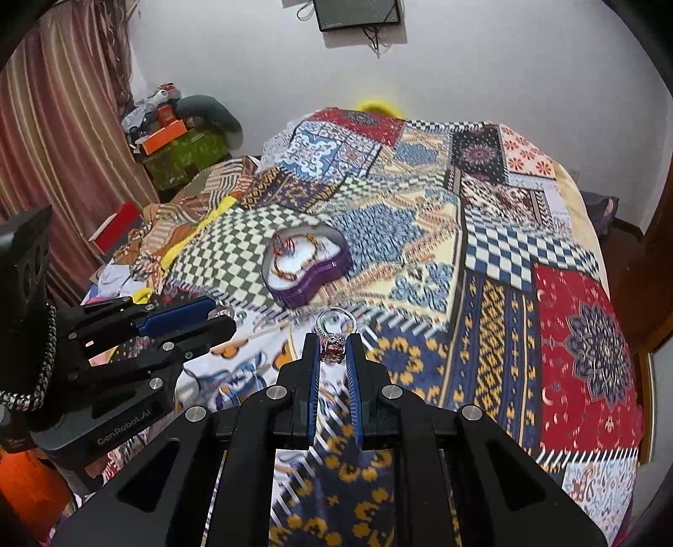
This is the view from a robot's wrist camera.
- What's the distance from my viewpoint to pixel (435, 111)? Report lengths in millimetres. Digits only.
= 1065
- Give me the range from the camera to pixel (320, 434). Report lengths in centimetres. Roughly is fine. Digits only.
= 15
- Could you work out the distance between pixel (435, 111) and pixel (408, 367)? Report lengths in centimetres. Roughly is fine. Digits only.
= 138
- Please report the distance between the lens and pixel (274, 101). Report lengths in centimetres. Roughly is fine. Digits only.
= 128
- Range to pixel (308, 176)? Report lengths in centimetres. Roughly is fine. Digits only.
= 52
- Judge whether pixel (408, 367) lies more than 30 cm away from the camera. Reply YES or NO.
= NO
